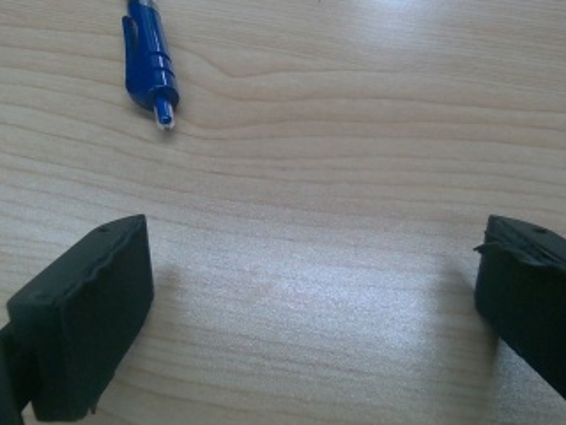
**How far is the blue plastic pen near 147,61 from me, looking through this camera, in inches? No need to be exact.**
5

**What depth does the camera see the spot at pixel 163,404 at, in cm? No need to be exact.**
9

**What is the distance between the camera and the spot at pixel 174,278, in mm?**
103

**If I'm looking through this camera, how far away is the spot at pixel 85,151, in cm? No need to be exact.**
12

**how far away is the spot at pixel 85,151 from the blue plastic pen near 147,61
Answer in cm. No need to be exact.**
4

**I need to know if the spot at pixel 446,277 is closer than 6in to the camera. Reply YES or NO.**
YES.

